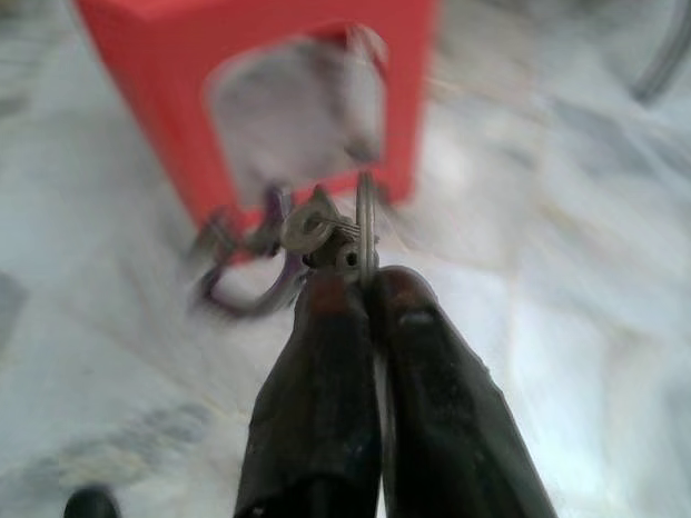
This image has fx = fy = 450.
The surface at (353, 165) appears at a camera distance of 76.2 centimeters.
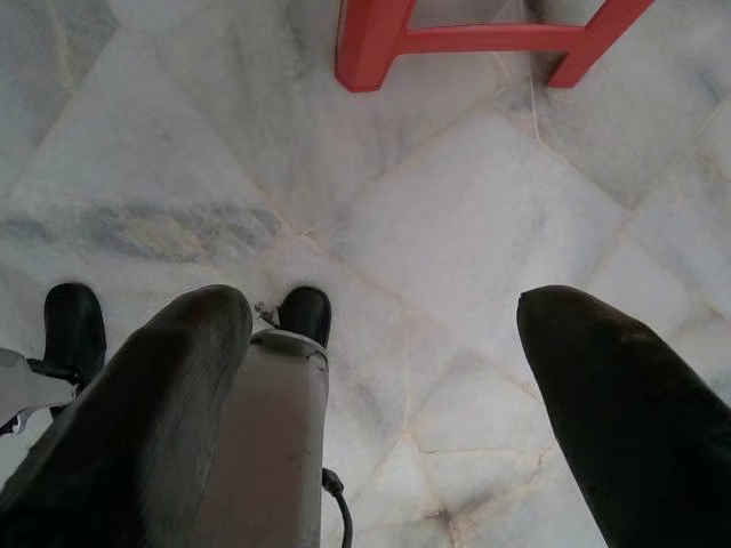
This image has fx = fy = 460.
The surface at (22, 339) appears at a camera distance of 62.1 centimeters.
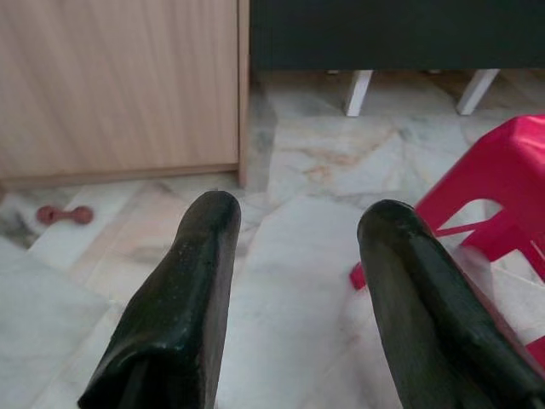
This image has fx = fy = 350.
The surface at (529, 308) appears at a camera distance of 76.6 centimeters.
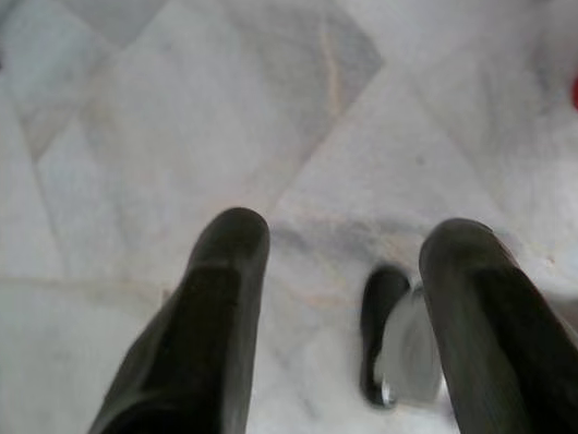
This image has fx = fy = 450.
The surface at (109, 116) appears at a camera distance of 69.5 centimeters.
